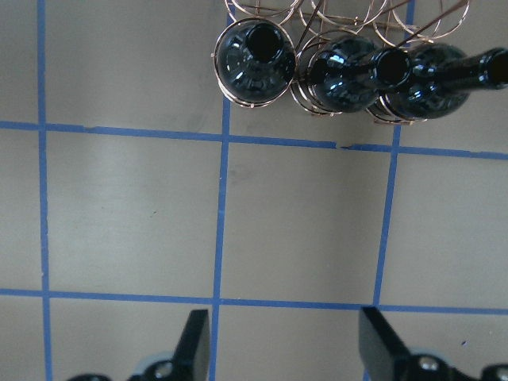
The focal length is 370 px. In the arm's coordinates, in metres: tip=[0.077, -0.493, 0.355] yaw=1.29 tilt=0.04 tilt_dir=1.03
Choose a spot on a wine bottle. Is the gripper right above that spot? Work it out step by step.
Wine bottle: at (255, 59)
Where the gripper would land: (255, 205)
Error right in the picture ≈ -0.008 m
Error up in the picture ≈ 0.135 m
Picture right, in the arm's axes = (cos(yaw), sin(yaw)) = (cos(1.29), sin(1.29)) = (0.277, 0.961)
Picture up, in the arm's axes = (-sin(yaw), cos(yaw)) = (-0.961, 0.277)
Move = error right * picture right + error up * picture up = -0.008 * (0.277, 0.961) + 0.135 * (-0.961, 0.277) = (-0.132, 0.030) m
New position = tip + move = (0.077, -0.493) + (-0.132, 0.030) = (-0.055, -0.463) m
Distance to move = sqrt((-0.132)^2 + 0.030^2) = 0.135 m
Lined up (within 0.02 m)? 0.135 >= 0.02, so no
